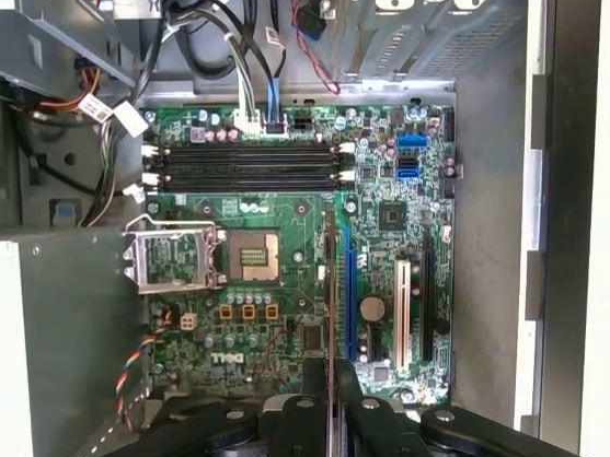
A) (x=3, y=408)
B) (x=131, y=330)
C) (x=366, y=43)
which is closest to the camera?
(x=3, y=408)

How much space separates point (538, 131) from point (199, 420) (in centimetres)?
17.7

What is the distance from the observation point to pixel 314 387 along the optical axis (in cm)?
13.3

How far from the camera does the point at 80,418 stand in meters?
0.253

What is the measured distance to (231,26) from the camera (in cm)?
34.3

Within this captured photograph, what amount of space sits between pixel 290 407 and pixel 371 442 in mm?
26

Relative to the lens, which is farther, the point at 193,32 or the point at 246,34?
the point at 193,32

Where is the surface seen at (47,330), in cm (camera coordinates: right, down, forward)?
(-13.7, 5.5, 22.5)

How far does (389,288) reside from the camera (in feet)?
1.138

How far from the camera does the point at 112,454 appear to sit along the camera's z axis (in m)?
0.087

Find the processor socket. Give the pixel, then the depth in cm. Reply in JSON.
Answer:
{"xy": [254, 258], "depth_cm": 34.4}

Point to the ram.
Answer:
(330, 288)

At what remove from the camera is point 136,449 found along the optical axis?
0.090 meters

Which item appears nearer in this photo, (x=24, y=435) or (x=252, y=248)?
(x=24, y=435)

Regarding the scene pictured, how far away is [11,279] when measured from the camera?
0.204 metres

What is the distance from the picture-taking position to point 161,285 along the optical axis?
0.327 metres

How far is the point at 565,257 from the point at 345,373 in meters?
0.114

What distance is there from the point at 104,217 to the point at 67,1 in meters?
0.160

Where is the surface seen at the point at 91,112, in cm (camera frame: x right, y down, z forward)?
(-15.2, -8.3, 30.6)
